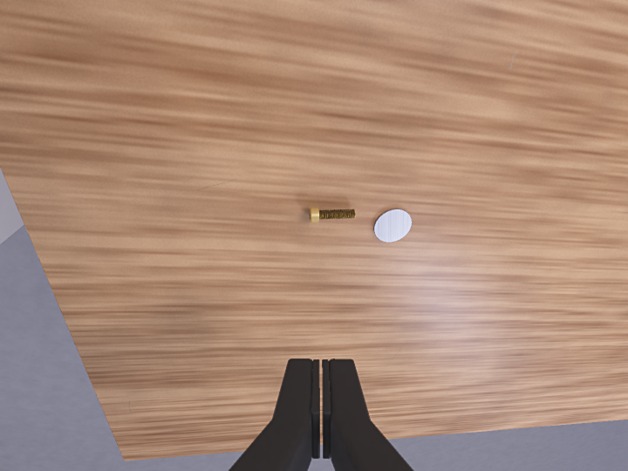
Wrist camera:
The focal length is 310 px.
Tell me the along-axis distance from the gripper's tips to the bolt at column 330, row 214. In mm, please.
79 mm
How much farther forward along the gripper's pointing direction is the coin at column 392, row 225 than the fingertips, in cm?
9.3 cm
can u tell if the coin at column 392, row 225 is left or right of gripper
Right
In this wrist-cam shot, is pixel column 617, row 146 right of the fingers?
Yep
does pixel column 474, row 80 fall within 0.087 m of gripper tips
Nope
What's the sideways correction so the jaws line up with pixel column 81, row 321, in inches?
Left 6.4 in
